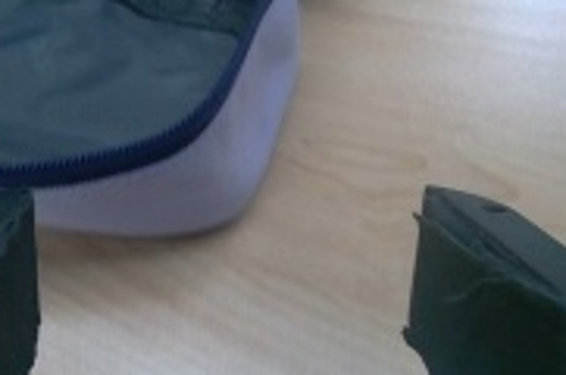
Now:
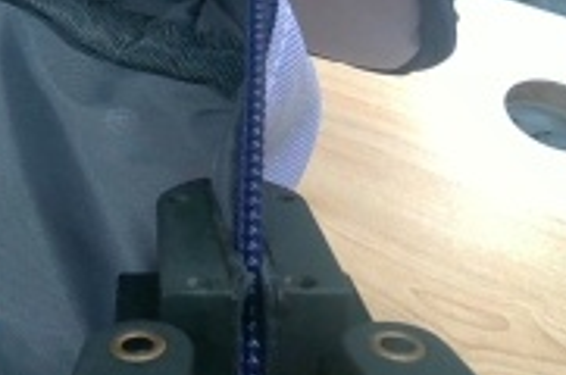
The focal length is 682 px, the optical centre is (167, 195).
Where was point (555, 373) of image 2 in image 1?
hidden
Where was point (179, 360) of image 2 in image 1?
on the gripper
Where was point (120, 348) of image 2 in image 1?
on the gripper
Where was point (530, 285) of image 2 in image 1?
[454, 114]
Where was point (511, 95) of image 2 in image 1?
out of view
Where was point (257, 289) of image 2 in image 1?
on the gripper
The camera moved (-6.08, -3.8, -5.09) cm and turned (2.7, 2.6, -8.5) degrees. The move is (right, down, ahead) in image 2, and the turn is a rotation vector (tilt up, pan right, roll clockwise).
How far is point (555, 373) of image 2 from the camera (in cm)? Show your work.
Same point in image 1: hidden, so can't triangulate
Depth ≈ 24.4 cm
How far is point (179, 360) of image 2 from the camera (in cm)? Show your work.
Same point in image 1: it moves with the camera, so can't triangulate
Depth ≈ 6.7 cm
